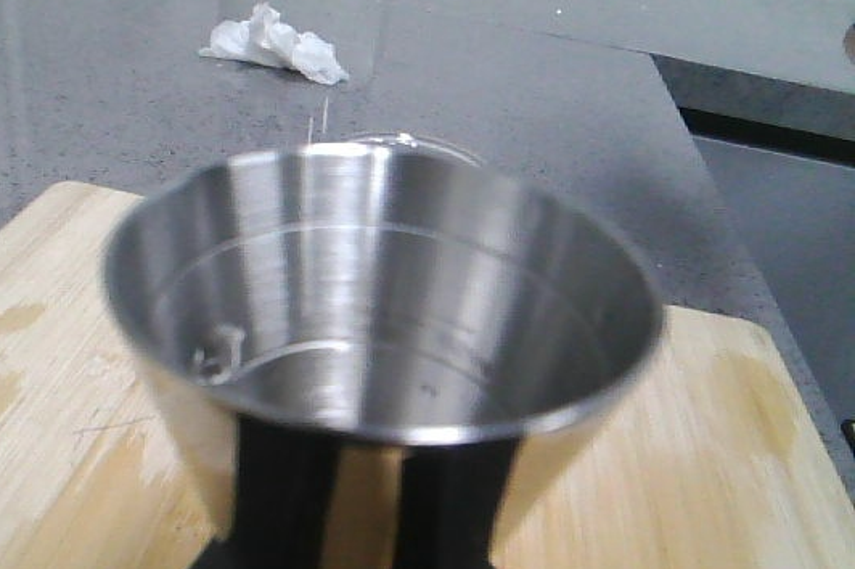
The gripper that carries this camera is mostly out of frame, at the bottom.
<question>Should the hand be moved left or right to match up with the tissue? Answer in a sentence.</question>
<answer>For the tissue, it's left.</answer>
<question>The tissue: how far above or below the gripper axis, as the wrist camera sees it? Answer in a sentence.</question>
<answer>Nudge it 2.6 in up.</answer>
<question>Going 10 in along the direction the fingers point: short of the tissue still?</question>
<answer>yep</answer>
